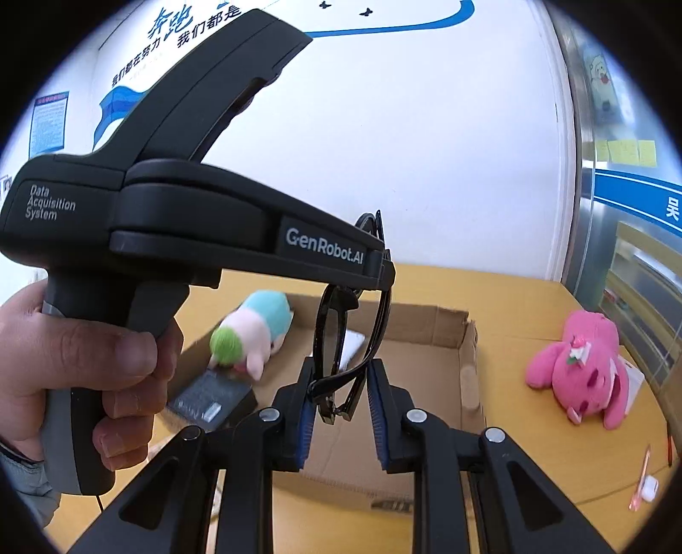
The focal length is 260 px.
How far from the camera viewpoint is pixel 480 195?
2.405ft

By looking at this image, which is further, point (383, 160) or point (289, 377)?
point (383, 160)

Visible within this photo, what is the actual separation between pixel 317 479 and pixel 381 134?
0.894 meters

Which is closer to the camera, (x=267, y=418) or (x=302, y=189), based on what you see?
(x=267, y=418)

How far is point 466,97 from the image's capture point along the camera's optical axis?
59.2 centimetres

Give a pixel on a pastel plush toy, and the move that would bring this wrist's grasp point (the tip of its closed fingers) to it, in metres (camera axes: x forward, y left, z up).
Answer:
(256, 333), offset (0.282, 0.143, -0.026)

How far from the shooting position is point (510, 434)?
28.5 centimetres

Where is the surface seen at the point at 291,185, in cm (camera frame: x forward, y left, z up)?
(90.5, 19.3, 40.8)

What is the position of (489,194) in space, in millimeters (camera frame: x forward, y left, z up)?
(720, -484, 331)

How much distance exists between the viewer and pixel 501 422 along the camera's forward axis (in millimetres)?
309

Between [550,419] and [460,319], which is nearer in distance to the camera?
[550,419]

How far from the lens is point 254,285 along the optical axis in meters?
0.791

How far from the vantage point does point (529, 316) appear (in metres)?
0.558

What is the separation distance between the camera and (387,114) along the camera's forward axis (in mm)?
701

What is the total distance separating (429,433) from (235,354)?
0.368m

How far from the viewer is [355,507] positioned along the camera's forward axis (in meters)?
0.212

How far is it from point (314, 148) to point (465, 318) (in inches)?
29.41

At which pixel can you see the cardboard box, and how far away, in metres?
[426,324], 0.477 metres

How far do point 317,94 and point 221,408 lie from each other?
0.956m

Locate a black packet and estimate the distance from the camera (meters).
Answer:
(213, 401), 0.317 meters
